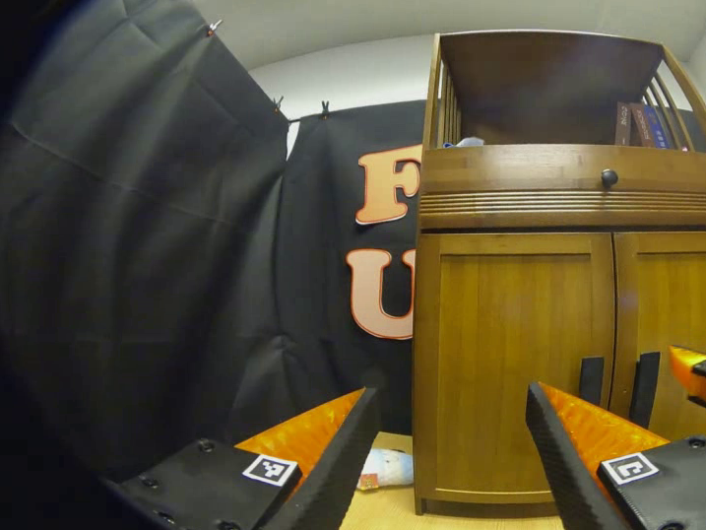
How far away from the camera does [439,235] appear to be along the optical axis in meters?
0.439

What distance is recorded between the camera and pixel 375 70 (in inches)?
61.77

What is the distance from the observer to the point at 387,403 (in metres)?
0.932

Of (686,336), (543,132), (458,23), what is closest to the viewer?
(686,336)

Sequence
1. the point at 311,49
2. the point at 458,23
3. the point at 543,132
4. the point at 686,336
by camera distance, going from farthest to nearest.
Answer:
the point at 311,49 → the point at 458,23 → the point at 543,132 → the point at 686,336

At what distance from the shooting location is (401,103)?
3.634 feet

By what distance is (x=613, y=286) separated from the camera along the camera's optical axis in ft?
1.034

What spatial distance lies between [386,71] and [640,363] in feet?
6.363

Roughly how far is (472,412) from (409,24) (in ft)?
7.953

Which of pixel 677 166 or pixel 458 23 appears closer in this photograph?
pixel 677 166

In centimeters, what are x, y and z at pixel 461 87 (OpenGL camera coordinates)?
(27.4, 58.7, -73.7)

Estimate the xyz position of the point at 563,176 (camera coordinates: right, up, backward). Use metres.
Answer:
(0.304, 0.151, -0.371)

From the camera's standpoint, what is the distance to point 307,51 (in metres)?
1.961

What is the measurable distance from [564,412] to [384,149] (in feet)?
3.681

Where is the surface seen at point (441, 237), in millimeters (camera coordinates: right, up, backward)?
(126, 44, -437)

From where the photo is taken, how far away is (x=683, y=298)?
24.5 centimetres

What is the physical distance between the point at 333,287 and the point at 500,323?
754 mm

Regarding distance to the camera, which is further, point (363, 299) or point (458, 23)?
point (458, 23)

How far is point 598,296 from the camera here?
32.6 centimetres

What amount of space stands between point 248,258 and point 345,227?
1.154ft

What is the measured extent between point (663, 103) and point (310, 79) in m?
1.990

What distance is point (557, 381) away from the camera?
13.29 inches

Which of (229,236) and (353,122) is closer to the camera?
(229,236)
